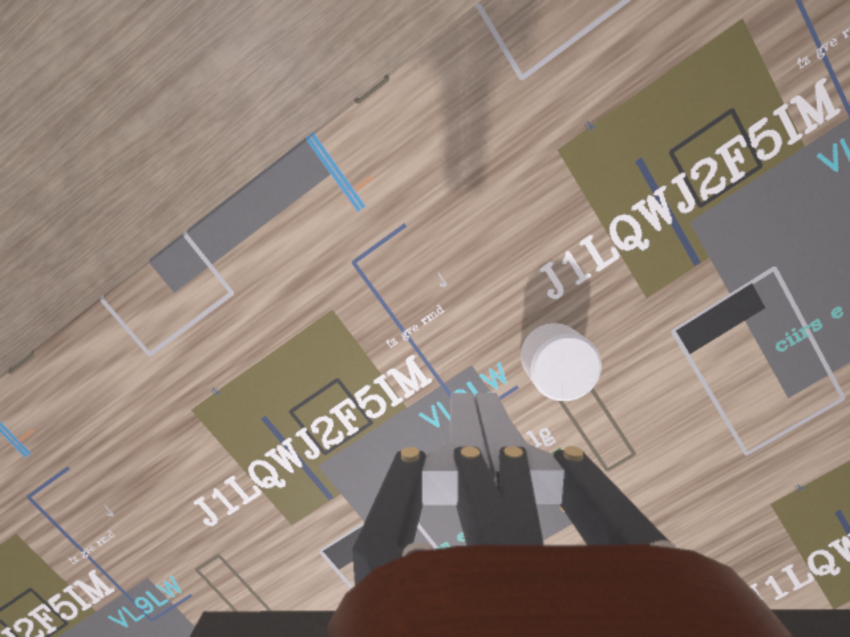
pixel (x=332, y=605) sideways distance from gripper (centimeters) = left: 7
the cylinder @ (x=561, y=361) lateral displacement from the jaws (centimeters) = right: 4
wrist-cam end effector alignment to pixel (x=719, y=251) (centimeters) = right: 12, then up: 5
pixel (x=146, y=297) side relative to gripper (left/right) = left
